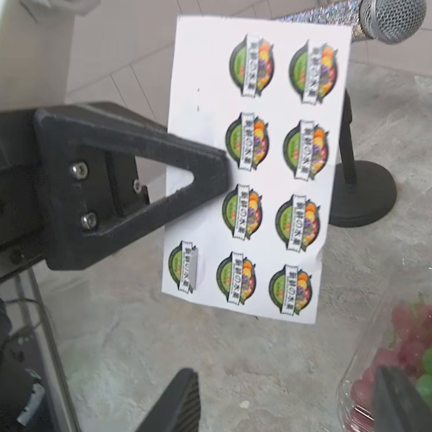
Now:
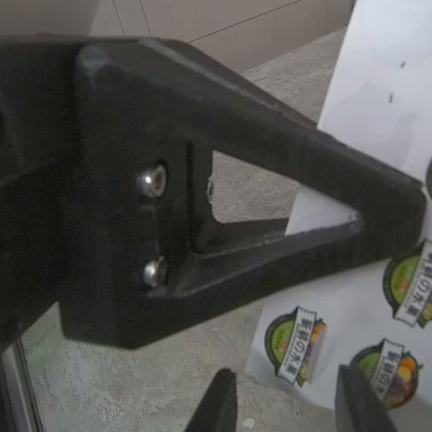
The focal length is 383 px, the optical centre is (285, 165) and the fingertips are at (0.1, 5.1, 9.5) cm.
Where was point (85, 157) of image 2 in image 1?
[42, 161]
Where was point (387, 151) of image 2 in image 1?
[203, 136]
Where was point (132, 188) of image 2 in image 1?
[67, 174]
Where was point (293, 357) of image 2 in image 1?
[185, 274]
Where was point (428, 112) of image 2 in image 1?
[216, 111]
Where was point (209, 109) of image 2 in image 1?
[98, 129]
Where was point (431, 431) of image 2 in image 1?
[274, 312]
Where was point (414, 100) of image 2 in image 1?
[208, 107]
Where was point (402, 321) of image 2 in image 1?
[237, 238]
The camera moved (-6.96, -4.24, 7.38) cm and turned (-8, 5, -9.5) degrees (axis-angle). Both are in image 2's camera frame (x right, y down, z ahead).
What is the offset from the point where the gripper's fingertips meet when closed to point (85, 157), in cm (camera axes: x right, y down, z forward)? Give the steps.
In image 1: (42, 161)
Lens distortion: small
Corrected for the turn = (42, 161) rotated by (8, -5, 9.5) degrees = (-4, 59)
Parallax in y = 59 - 157 = -98 px
Pixels from centre = 59 - 165 = -106 px
Depth = (focal length * move down - pixels from centre * move ahead) / parallax = (383 * (-4.24) - (-106) * 7.38) / (-98) = (-1623.92 - (-782.28)) / (-98) = -841.64 / (-98) = 8.6 cm
Right of the camera = (x - centre x) * depth / focal length = (85 - 285) * 8.6 / 383 = -4.5 cm
Down from the camera = (y - centre y) * depth / focal length = (157 - 165) * 8.6 / 383 = -0.2 cm
Offset = (right, down, depth) - fingertips = (-4.5, -0.2, 8.6) - (0.1, 5.1, 9.5) = (-4.6, -5.3, -0.9) cm
Between the fingers? no
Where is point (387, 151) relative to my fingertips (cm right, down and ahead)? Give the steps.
In image 1: (203, 136)
Lens distortion: small
Corrected for the turn = (203, 136) rotated by (8, -5, 9.5) degrees = (176, 63)
Parallax in x = 176 - 387 = -211 px
Pixels from centre = 176 - 285 = -109 px
Depth = (focal length * move right - pixels from centre * move ahead) / parallax = (383 * (-6.96) - (-109) * 7.38) / (-211) = (-2665.68 - (-804.42)) / (-211) = -1861.26 / (-211) = 8.8 cm
Right of the camera = (x - centre x) * depth / focal length = (387 - 285) * 8.8 / 383 = 2.3 cm
Down from the camera = (y - centre y) * depth / focal length = (151 - 165) * 8.8 / 383 = -0.3 cm
Offset = (right, down, depth) - fingertips = (2.3, -0.3, 8.8) - (0.1, 5.1, 9.5) = (2.2, -5.4, -0.7) cm
Between the fingers? no
